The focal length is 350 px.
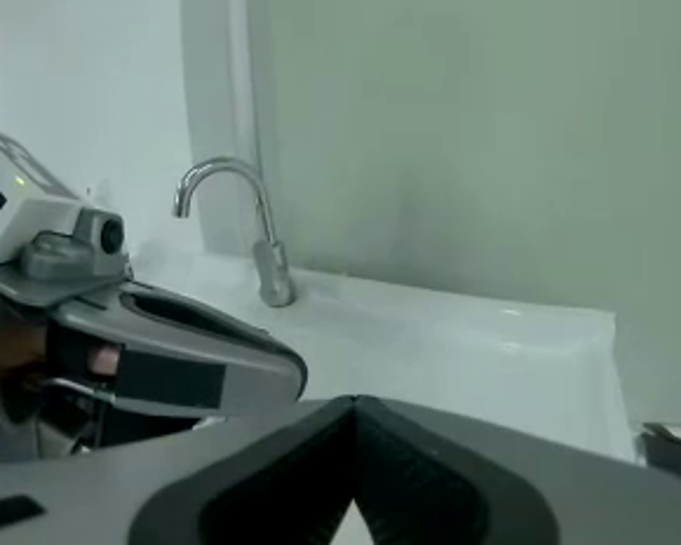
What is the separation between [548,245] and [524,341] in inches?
9.63

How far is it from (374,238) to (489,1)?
0.528 m

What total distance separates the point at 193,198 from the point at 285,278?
0.333 meters

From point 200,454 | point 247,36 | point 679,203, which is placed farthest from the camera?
point 247,36

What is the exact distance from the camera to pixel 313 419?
0.098 metres

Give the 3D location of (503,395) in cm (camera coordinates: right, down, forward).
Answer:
(19.6, 15.4, 40.3)

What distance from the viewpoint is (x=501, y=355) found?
46.7cm

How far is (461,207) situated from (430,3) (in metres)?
0.398

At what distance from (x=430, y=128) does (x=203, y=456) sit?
66.9 cm

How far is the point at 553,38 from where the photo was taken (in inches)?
18.15

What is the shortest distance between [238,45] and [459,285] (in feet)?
2.497

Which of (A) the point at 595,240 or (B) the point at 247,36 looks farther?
(B) the point at 247,36

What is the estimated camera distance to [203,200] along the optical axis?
0.759 meters

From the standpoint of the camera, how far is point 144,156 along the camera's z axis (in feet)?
2.527

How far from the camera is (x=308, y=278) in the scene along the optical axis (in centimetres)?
63.4

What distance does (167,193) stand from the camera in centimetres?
77.6

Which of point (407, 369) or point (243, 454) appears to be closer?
point (243, 454)

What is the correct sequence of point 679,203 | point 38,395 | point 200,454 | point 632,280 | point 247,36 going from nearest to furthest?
point 200,454
point 38,395
point 679,203
point 632,280
point 247,36

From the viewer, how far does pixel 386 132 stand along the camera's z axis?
0.674 m

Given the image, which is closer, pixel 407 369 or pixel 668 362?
pixel 407 369

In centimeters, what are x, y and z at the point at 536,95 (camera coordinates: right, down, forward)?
(34.2, -30.1, 51.5)

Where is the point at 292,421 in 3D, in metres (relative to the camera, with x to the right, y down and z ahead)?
(-0.013, 0.042, 0.097)

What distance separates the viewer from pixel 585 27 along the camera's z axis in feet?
1.400
